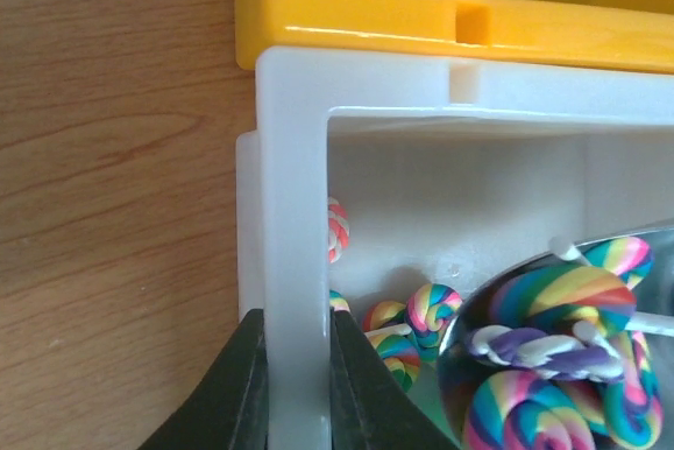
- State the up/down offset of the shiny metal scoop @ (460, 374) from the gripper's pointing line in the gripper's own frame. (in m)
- Down by 0.021 meters
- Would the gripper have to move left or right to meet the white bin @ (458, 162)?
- Right
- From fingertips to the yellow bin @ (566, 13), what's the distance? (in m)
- 0.082 meters
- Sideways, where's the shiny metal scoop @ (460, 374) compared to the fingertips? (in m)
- Right by 0.040 meters
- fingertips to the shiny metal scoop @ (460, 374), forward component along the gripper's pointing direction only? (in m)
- 0.009 meters
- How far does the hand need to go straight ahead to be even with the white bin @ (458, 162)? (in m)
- 0.081 meters
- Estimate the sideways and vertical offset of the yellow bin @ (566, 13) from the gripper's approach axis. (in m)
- Right by 0.049 meters, up by 0.063 meters
